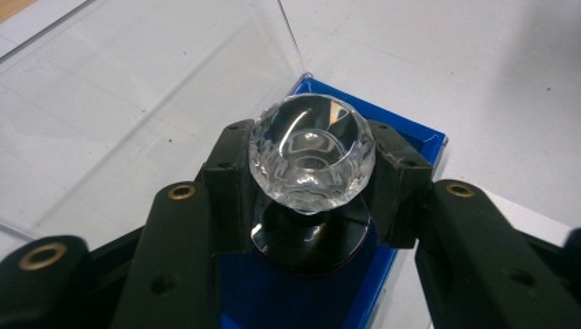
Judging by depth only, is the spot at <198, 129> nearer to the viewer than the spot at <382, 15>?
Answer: Yes.
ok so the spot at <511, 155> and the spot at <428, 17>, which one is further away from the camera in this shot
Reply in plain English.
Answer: I think the spot at <428, 17>.
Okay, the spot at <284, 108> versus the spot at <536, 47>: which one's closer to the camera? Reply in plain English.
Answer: Pretty sure it's the spot at <284, 108>.
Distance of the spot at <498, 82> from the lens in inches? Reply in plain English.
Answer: 7 inches, roughly.
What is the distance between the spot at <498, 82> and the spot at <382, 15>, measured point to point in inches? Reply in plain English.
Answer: roughly 4 inches
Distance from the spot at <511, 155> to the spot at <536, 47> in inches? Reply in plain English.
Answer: Around 4 inches, point to point.
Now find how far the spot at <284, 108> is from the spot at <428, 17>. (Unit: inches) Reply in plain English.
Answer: Best guess: 8 inches.
